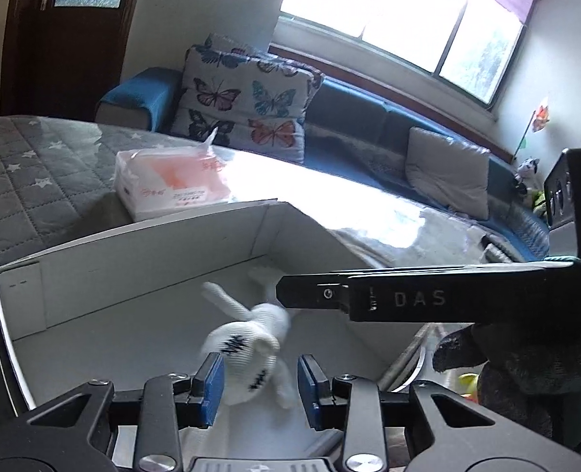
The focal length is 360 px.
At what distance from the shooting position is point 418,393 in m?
0.09

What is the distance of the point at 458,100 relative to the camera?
101.91 inches

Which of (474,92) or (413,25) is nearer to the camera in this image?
(413,25)

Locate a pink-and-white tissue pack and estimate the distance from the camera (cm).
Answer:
[173, 178], 35.2 cm

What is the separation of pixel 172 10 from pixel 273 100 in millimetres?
803

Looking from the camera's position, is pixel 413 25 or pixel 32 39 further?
pixel 413 25

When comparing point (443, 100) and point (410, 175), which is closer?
point (410, 175)

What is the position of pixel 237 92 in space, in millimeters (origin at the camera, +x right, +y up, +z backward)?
(-231, 662, -1518)

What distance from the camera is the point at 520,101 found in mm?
2388

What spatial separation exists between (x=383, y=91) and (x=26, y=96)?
8.009 ft

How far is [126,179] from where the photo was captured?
339 millimetres

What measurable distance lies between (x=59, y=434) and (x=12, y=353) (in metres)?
0.12

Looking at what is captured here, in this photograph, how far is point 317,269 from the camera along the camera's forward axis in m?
0.34

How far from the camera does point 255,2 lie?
1.61m

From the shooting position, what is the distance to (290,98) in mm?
1588

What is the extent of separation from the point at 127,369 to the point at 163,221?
112 millimetres

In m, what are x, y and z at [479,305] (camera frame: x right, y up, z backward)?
(0.070, -0.024, -0.116)

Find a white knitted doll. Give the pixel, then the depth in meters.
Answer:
(254, 346), 0.213 meters

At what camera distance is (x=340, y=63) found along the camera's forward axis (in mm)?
2348

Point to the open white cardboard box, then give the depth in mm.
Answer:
(143, 254), 252 mm
